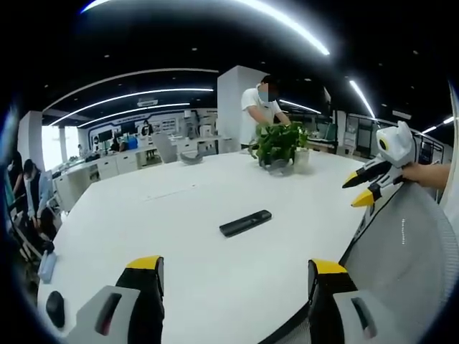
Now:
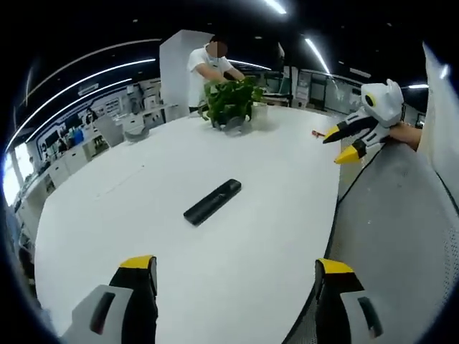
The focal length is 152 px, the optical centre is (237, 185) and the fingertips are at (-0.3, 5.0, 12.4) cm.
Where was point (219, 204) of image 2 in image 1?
[250, 226]
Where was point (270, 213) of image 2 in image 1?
[289, 240]
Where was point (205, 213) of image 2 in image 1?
[237, 230]
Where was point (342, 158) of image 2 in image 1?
[358, 201]
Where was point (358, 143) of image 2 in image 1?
[373, 186]
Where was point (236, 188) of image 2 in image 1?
[266, 217]
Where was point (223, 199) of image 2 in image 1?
[254, 223]
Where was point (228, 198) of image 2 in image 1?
[258, 223]
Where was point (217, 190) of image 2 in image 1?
[250, 215]
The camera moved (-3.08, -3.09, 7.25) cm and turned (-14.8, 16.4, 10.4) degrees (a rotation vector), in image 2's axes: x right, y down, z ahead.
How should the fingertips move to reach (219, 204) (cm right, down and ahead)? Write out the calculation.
Same point in image 1: (250, 226)
Lens distortion: too large to triangulate
Estimated depth ≈ 31.0 cm
Right of the camera = (x - centre x) × depth / focal length = (219 - 237) × 31.0 / 152 = -3.7 cm
Down from the camera = (y - centre y) × depth / focal length = (204 - 185) × 31.0 / 152 = 3.9 cm
From the fingertips = (right, down, depth) - fingertips = (-3.7, 3.9, 31.0) - (-0.3, 5.0, 12.4) = (-3.4, -1.1, 18.6) cm
Would closing now pinch that exact spot? no
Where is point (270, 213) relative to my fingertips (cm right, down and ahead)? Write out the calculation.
Same point in image 1: (289, 240)
Lens distortion: too large to triangulate
Estimated depth ≈ 29.3 cm
Right of the camera ≈ 6.6 cm
Down from the camera ≈ 5.7 cm
From the fingertips = (right, down, depth) - fingertips = (6.6, 5.7, 29.3) - (-0.3, 5.0, 12.4) = (6.9, 0.7, 16.9) cm
Would closing now pinch that exact spot? no
